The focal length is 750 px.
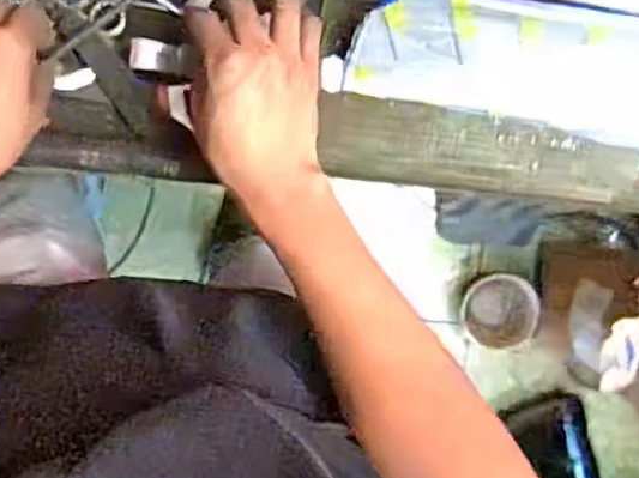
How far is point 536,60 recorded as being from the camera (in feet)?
1.903

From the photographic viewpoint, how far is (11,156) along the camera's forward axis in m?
0.436

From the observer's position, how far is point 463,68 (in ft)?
1.904

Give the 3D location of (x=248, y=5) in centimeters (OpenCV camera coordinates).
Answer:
(-4.7, -15.4, 47.4)

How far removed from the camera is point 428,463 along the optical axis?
0.390m

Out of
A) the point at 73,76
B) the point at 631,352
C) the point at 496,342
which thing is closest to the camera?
the point at 73,76

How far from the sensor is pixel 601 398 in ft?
4.768

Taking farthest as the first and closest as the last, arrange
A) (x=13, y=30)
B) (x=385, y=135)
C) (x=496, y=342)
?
(x=496, y=342)
(x=385, y=135)
(x=13, y=30)

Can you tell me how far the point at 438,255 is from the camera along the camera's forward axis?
140.8cm

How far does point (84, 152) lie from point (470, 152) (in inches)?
12.16

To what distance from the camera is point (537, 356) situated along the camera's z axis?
150.2 cm

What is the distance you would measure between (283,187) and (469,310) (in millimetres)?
1000

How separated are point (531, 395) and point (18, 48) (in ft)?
4.262

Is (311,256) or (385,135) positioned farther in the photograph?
(385,135)

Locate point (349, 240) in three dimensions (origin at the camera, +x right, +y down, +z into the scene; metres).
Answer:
(0.017, 0.000, 0.450)

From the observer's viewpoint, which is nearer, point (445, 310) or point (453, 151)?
point (453, 151)

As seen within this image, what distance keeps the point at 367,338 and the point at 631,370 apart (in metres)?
0.794

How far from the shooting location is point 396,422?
15.80 inches

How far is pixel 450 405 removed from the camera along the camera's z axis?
1.302ft

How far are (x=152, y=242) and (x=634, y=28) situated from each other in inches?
35.95

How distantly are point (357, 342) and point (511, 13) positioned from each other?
28.5 centimetres

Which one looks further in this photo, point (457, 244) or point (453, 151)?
point (457, 244)

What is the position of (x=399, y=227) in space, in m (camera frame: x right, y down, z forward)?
(0.150, -0.026, 1.425)
